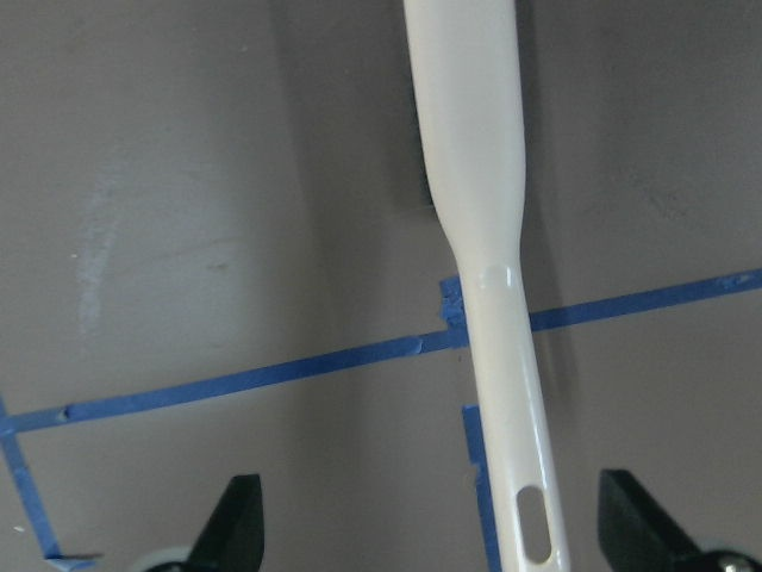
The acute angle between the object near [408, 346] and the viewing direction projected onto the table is 77 deg.
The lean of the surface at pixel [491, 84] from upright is 80 deg.
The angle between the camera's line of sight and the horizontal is 77 deg.
